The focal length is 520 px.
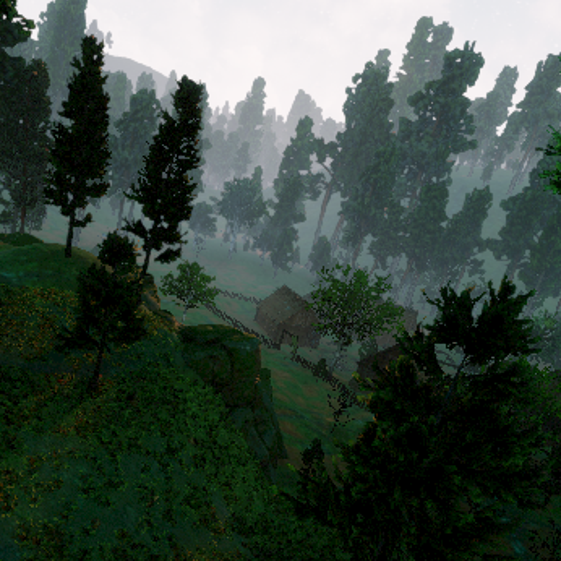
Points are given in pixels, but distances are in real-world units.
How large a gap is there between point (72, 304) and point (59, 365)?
27.7 ft

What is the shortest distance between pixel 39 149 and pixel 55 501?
64735 millimetres

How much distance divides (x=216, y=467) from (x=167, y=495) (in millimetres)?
5966

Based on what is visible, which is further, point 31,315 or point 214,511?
point 31,315

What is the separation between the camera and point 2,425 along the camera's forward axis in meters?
20.5

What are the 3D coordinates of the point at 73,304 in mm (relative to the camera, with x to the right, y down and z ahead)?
(-14738, 1668, 34848)

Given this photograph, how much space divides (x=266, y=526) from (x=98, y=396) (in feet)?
46.4

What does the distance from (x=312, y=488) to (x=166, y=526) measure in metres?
8.51

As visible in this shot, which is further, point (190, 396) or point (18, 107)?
point (18, 107)

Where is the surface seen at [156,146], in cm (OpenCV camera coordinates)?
(-882, -914, 3617)

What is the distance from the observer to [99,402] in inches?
1034

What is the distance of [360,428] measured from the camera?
6388 cm

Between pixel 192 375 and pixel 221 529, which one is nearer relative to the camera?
pixel 221 529

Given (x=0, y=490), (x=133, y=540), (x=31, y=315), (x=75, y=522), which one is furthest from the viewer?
(x=31, y=315)

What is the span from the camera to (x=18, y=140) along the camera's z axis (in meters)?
72.6

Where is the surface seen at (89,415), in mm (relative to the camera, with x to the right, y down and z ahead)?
(-9769, 6932, 24693)

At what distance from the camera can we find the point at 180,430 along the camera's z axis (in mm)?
29186

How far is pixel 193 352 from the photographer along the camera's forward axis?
33908 millimetres

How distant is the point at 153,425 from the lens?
27632mm

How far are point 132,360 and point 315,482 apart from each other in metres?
15.4

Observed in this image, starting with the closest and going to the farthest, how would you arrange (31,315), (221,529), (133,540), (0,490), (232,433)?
(0,490), (133,540), (221,529), (31,315), (232,433)

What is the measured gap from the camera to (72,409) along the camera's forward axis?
79.9ft

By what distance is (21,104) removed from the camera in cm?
7245
